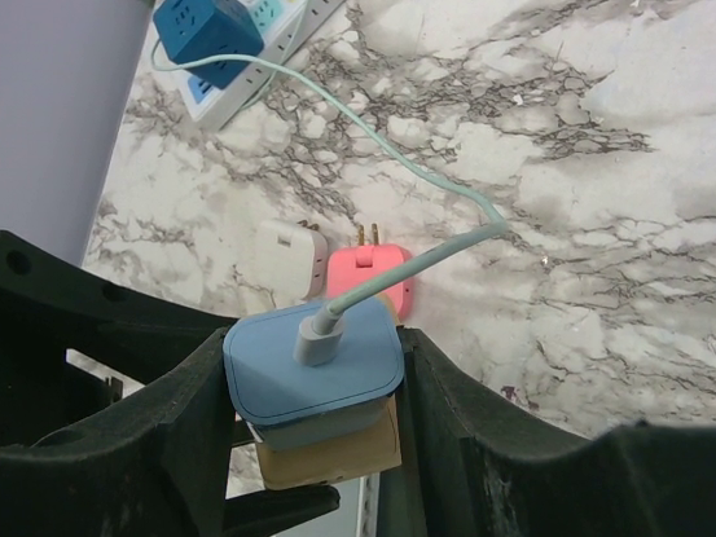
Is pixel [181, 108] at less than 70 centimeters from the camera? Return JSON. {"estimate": true}
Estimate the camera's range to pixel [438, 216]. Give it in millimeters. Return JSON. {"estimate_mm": 369}
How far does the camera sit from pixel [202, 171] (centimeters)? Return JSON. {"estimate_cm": 50.8}
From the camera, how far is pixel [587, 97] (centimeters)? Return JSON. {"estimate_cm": 32.6}
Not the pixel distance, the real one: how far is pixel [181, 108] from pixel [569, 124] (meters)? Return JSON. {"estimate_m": 0.394}
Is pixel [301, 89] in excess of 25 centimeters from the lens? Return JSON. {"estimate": true}
